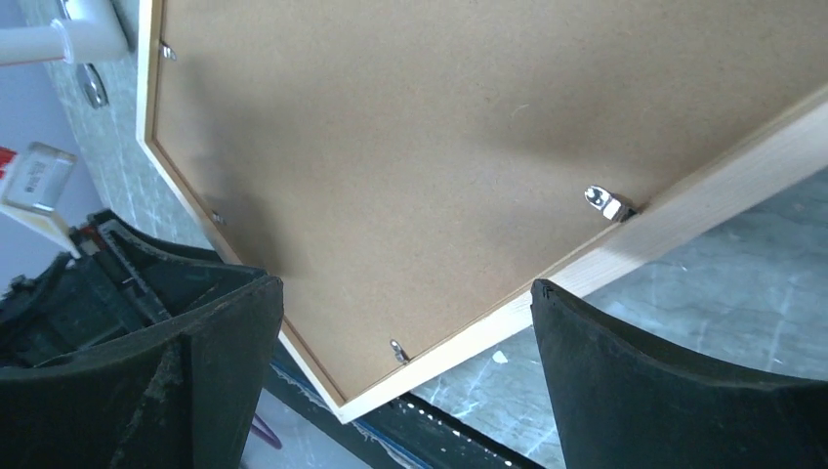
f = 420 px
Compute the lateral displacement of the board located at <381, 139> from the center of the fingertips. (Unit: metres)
0.018 m to the left
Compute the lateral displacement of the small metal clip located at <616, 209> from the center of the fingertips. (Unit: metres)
0.085 m to the right
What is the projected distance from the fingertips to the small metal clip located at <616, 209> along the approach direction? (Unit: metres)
0.037 m
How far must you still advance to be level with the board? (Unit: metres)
0.113 m
